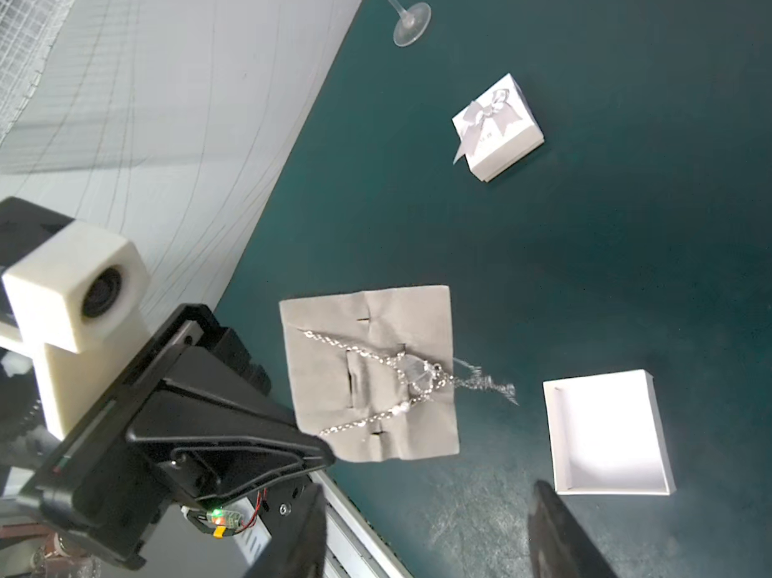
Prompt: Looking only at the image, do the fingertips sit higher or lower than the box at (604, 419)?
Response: Lower.

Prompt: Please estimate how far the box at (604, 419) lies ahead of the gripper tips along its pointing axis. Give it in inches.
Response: 6.7 in.

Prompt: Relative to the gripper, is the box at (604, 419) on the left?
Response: No.

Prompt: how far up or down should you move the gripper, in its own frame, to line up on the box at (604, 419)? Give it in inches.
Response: 5.6 in down.

